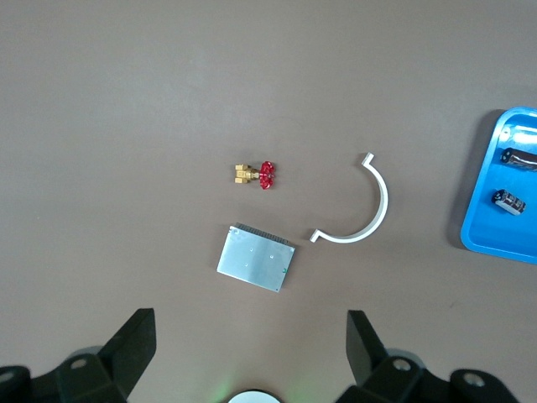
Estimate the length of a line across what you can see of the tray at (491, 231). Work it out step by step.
Actual size ≈ 24.8 cm
Opposite edges: (498, 118), (498, 255)
Apparent size = 255 − 118 = 137 px
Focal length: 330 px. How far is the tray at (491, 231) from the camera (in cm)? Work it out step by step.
Depth = focal length × actual size / apparent size = 330 × 24.8 / 137 = 59.7 cm
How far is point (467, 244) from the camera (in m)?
0.598
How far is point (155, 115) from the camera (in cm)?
62.9
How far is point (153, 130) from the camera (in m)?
0.635
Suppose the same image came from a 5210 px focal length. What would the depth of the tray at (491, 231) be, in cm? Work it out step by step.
Depth = focal length × actual size / apparent size = 5210 × 24.8 / 137 = 943.1 cm
